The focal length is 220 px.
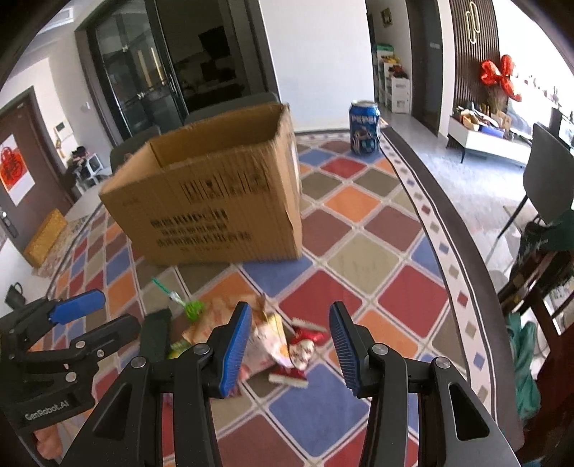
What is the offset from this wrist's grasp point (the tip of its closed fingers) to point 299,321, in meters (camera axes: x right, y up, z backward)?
(0.007, -0.032, -0.070)

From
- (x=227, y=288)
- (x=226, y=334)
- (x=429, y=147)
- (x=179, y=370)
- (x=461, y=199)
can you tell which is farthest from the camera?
(x=429, y=147)

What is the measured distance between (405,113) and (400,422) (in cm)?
378.9

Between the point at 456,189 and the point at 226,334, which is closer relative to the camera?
the point at 226,334

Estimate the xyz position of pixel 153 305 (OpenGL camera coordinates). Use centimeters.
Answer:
(-18.7, -8.0, -25.4)

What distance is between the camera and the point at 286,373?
0.169 m

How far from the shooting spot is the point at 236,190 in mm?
183

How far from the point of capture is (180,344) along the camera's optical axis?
202 millimetres

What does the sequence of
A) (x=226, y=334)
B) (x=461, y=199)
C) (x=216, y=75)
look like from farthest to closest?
(x=216, y=75), (x=461, y=199), (x=226, y=334)

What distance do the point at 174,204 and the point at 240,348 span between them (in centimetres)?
16.6

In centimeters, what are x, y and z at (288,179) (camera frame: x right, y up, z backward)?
(-0.1, 6.2, -19.8)

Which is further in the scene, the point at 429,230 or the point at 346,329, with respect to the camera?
the point at 429,230

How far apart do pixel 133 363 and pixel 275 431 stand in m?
0.151

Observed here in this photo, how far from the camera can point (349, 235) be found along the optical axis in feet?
0.911

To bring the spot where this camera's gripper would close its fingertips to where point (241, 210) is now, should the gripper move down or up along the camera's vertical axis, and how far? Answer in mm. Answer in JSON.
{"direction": "up", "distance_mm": 71}

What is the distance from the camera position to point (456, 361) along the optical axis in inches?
5.83

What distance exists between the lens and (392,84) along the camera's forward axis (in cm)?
232.8

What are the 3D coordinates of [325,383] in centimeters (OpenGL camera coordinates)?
(3.2, -12.1, -16.9)

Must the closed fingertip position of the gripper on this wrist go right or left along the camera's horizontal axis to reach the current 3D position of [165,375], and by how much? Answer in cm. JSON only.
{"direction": "left", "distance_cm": 4.8}

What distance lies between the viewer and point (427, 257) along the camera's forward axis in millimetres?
233

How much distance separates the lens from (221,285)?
26.0cm

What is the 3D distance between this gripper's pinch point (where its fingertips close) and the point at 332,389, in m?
0.102

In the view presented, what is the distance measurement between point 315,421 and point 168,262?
10.79 inches

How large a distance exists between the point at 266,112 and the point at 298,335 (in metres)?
0.265

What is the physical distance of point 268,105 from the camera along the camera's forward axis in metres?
0.244

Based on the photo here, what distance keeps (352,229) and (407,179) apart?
0.166 metres

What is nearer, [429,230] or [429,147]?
[429,230]
